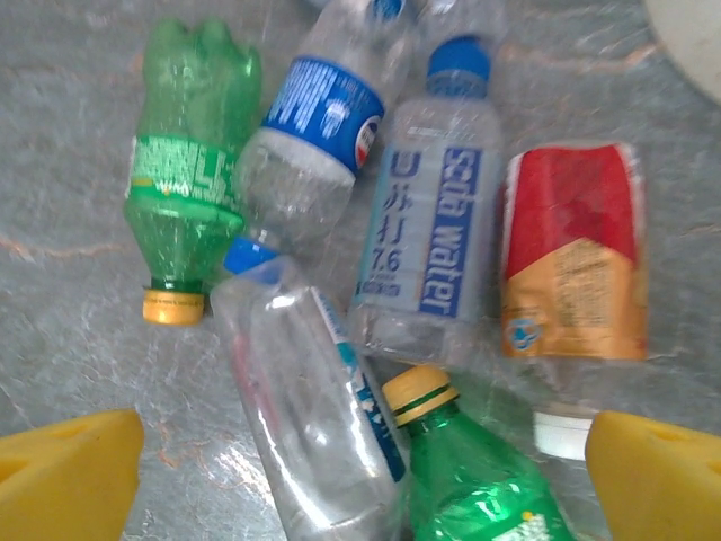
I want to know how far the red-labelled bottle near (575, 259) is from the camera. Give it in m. Close to 0.177 meters.
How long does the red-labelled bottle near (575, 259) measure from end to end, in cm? It's 13.3 centimeters long.
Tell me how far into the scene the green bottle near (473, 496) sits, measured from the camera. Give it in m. It's 0.169 meters away.
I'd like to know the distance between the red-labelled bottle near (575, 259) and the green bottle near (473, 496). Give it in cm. About 10.1 centimeters, straight-line.
